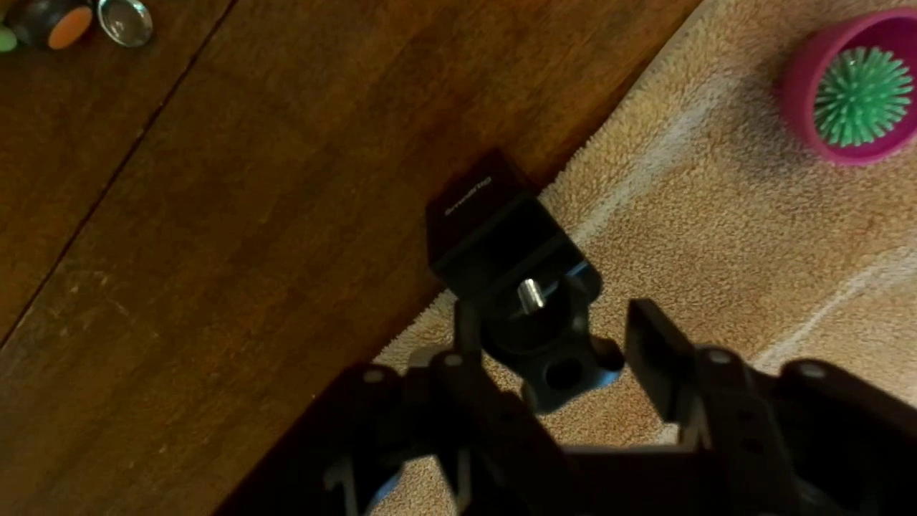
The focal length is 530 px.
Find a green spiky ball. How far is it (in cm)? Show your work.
Pixel: (867, 81)
Edge pixels: (853, 145), (874, 48)
Size in pixels = √((874 - 853)² + (145 - 48)²) = 99 px
True size ≈ 3.7 cm
Distance from the camera = focal length · true size / size in pixels = 530 · 3.7 / 99 = 19.8 cm
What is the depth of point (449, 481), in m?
0.117
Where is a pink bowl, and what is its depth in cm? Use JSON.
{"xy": [883, 29], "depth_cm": 20.4}
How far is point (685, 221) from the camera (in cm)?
26.0
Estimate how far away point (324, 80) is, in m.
0.223
